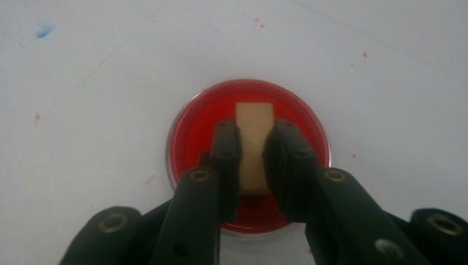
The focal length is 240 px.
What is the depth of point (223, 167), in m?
0.075
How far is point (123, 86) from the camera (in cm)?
13.9
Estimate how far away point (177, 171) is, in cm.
10.7
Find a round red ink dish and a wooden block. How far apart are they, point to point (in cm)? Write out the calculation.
Round red ink dish: at (258, 223), depth ≈ 10.1 cm
Wooden block: at (254, 113), depth ≈ 9.7 cm
Offset across the image ≈ 4.6 cm
Depth offset = 10.1 - 9.7 = 0.4 cm
Total distance = sqrt(offset across the image^2 + depth offset^2) = sqrt(4.6^2 + 0.4^2) = 4.6 cm
